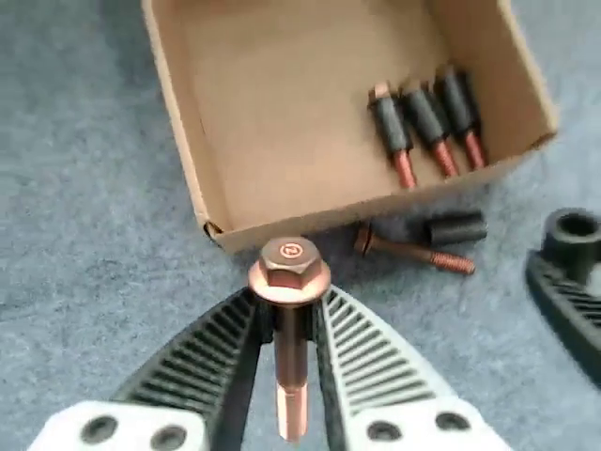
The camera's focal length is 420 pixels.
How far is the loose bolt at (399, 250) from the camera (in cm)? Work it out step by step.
Real size ≈ 6.8 cm
Edges: (356, 236), (467, 274)
Size in the image = √((467 - 356)² + (274 - 236)²) = 117 px
Distance from the camera = focal length × real size / size in the image = 420 × 6.8 / 117 = 24.4 cm
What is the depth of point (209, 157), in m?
0.263
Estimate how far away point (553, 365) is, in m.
0.239
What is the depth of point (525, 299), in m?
0.247
